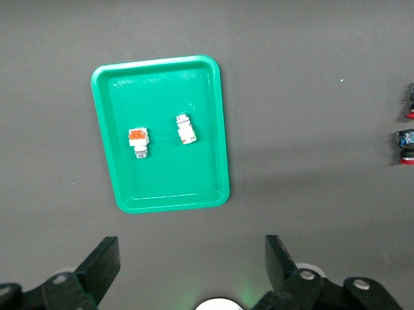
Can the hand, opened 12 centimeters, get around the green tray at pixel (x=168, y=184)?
No

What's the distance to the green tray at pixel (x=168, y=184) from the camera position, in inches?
23.4 inches

